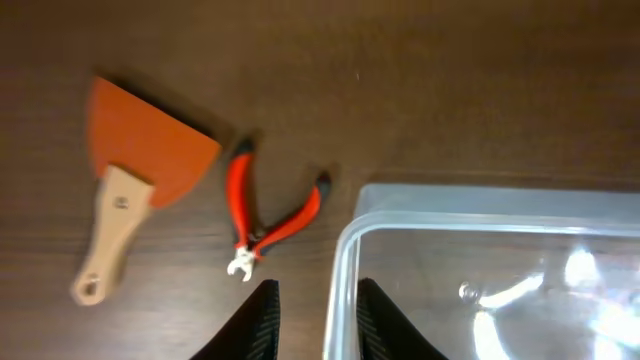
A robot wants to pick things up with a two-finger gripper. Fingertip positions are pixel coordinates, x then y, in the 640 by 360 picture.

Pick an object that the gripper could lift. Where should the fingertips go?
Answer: [[97, 193], [158, 228]]

